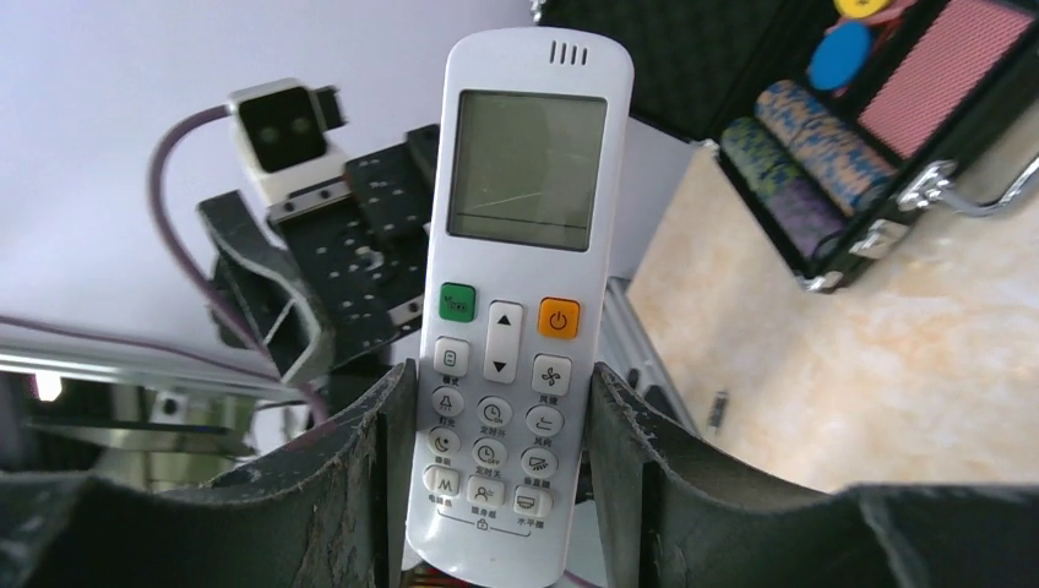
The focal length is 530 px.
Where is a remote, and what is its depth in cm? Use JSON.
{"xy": [539, 80], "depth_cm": 12.1}
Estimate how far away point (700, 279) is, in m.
0.577
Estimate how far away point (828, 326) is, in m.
0.410
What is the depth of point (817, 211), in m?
0.384
